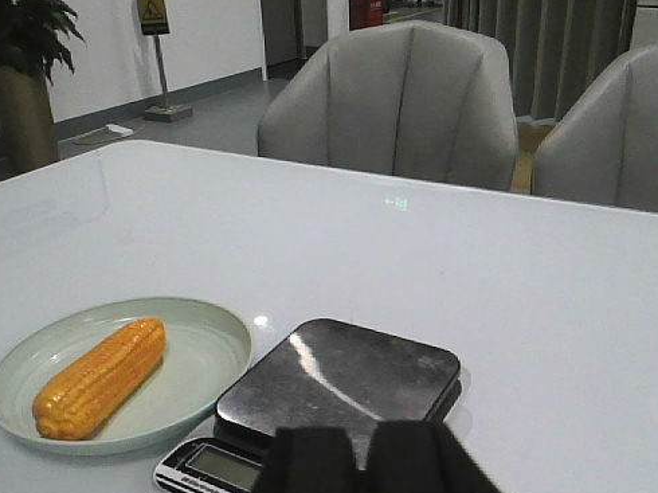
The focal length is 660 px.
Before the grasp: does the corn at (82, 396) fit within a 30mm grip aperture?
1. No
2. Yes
1
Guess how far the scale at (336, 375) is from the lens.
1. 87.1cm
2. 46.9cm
2
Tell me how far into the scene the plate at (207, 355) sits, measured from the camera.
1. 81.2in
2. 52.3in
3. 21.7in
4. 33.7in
3
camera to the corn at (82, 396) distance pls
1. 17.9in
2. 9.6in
1
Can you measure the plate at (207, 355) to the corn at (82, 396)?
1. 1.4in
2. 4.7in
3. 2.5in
2
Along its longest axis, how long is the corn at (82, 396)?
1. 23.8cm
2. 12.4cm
2
